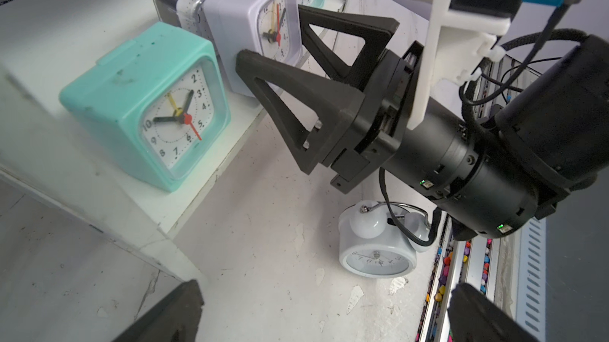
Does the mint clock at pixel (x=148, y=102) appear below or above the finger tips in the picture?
In the picture, the mint clock at pixel (x=148, y=102) is above the finger tips.
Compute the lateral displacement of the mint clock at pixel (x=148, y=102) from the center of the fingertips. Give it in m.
0.075 m left, approximately.
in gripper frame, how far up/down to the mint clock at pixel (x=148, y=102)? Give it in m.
You'd move 0.057 m up.
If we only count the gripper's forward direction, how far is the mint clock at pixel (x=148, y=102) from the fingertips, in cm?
Estimated 4.2 cm.
